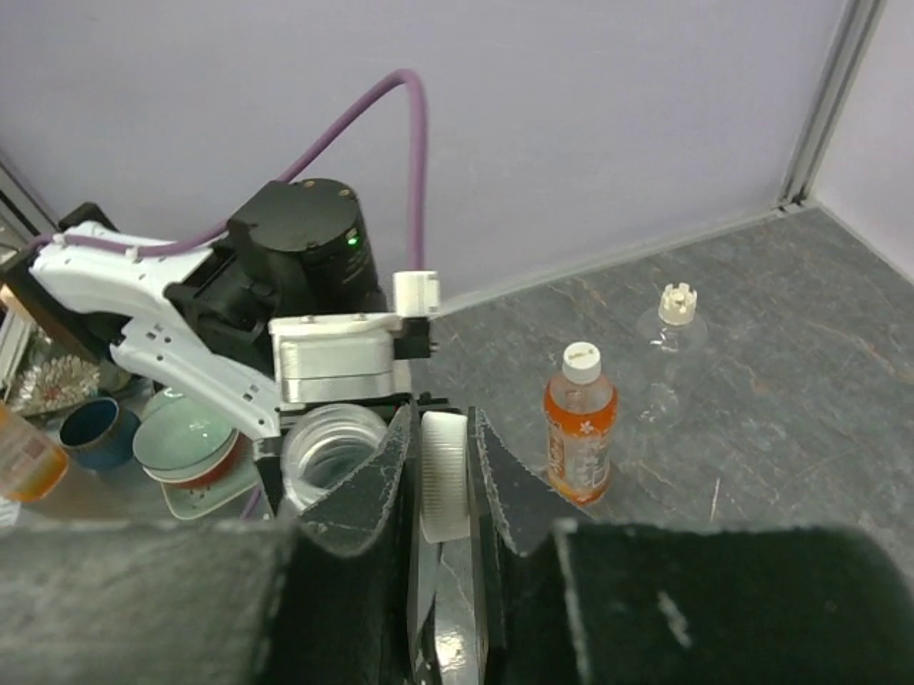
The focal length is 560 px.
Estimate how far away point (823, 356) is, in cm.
67.2
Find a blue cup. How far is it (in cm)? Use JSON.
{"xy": [96, 434], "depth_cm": 71.7}
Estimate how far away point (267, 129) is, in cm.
63.0
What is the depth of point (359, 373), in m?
0.21
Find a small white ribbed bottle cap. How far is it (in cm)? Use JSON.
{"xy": [581, 356], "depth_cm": 44.8}
